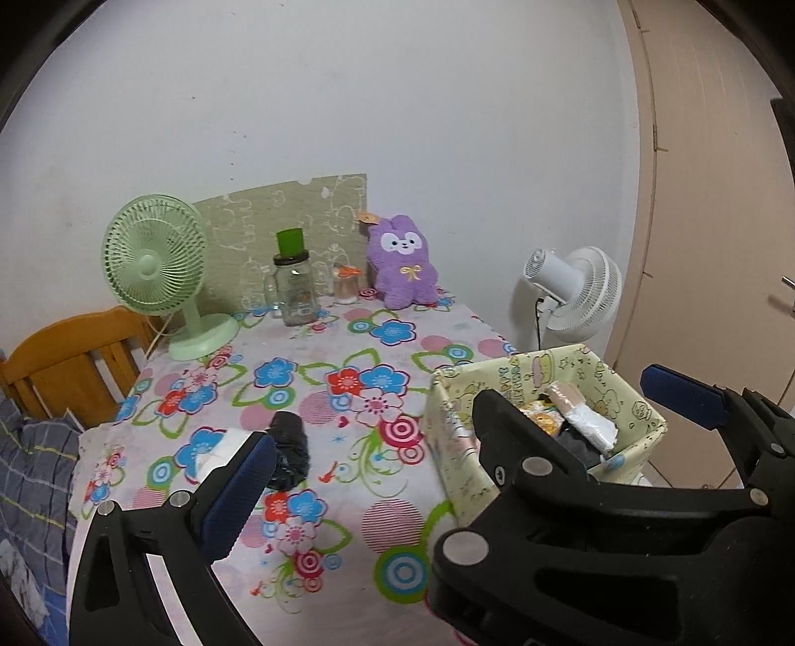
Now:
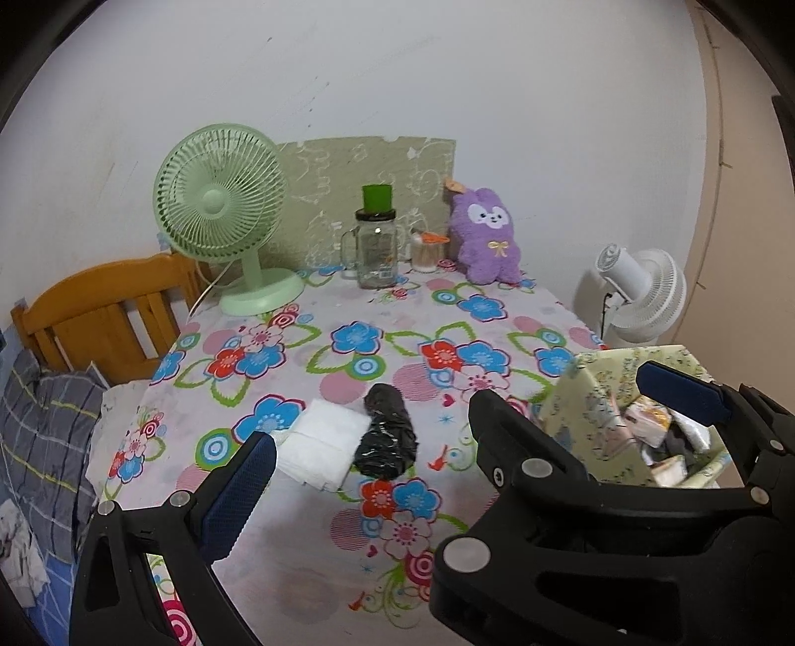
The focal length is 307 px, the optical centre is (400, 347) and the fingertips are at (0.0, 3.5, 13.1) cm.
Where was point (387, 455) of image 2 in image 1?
[279, 470]
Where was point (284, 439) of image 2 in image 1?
[205, 461]
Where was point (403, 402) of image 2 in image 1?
[302, 426]
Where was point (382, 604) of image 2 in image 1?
[275, 592]
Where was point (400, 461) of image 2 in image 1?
[289, 475]
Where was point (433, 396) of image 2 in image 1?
[331, 419]
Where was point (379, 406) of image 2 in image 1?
[273, 430]
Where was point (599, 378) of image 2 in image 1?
[470, 390]
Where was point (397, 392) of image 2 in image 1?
[297, 418]
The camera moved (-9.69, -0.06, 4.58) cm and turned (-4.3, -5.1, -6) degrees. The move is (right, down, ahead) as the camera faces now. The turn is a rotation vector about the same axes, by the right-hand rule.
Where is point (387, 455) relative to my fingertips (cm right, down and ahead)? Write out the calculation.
In image 1: (279, 470)
Lens distortion: too large to triangulate
Depth by eye ~ 24.1 cm
Right of the camera ~ -1.1 cm
Down from the camera ~ 8.9 cm
Offset = (right, down, depth) - fingertips = (-1.1, 8.9, 24.1) - (0.0, 3.5, 13.1) = (-1.1, 5.4, 11.0) cm
Is that point where the fingertips would close? no
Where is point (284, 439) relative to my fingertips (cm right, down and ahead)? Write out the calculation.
In image 1: (205, 461)
Lens distortion: too large to triangulate
Depth by eye ~ 24.8 cm
Right of the camera ~ -10.2 cm
Down from the camera ~ 8.1 cm
Offset = (right, down, depth) - fingertips = (-10.2, 8.1, 24.8) - (0.0, 3.5, 13.1) = (-10.2, 4.6, 11.7) cm
Is that point where the fingertips would close? no
